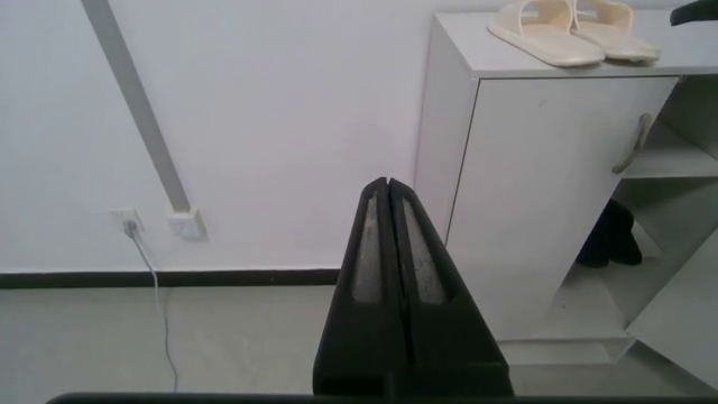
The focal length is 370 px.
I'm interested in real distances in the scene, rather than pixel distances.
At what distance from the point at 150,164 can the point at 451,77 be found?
1.875ft

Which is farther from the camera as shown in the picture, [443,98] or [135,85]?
[135,85]

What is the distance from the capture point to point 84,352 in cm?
81.2

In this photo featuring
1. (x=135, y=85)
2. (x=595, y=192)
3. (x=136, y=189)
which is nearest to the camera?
(x=595, y=192)

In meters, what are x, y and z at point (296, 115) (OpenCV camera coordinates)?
(-0.107, -0.162, 0.649)

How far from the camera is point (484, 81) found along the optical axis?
14.59 inches

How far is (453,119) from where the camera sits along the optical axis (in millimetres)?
439

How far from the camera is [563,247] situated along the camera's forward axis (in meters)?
0.551

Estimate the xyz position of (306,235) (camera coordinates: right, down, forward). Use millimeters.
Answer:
(-115, 64, 838)

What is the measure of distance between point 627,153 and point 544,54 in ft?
0.558

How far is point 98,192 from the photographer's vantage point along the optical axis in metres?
0.735

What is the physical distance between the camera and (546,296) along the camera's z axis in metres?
0.639

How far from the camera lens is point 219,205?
2.533 feet

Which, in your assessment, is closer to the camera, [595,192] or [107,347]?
[595,192]

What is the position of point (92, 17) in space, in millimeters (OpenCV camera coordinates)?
(-384, -275, 526)

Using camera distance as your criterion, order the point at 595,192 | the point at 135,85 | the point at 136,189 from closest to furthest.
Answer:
the point at 595,192 → the point at 135,85 → the point at 136,189

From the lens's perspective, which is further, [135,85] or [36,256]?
[36,256]

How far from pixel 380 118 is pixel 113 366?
2.547 ft

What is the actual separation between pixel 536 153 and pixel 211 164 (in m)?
0.564

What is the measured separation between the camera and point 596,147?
434 mm

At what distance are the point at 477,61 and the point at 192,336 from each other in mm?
818

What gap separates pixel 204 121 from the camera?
64.8 cm

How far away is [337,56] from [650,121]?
0.431m
